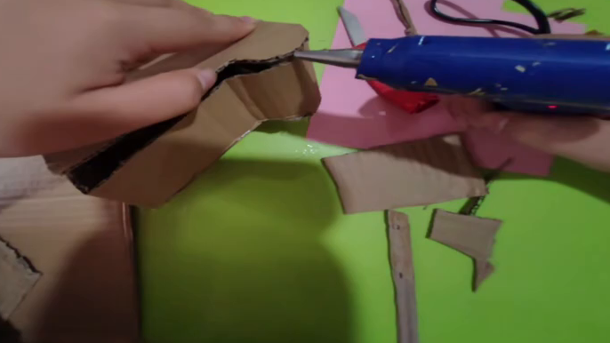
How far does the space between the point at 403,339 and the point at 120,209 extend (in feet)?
0.709

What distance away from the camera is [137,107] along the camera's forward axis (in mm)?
78

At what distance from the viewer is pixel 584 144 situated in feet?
0.480

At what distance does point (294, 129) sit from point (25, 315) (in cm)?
27.9

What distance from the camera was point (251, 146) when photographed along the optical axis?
20.2 centimetres

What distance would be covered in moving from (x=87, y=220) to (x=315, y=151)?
18.4 centimetres

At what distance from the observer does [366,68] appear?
10.6 centimetres

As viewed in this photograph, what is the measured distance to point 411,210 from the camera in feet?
0.721

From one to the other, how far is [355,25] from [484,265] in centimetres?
22.6

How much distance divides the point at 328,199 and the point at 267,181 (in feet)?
0.146

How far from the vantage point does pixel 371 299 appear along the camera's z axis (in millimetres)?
220

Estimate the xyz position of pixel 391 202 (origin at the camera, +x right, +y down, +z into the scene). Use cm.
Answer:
(5.4, 2.6, 22.0)

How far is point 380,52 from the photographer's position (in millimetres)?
102

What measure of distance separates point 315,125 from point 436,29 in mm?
121

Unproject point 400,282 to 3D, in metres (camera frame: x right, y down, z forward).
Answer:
(0.056, 0.093, 0.220)

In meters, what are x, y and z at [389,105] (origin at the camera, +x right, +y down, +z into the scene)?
(0.056, -0.061, 0.211)

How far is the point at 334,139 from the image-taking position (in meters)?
0.211

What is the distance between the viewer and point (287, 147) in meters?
0.205
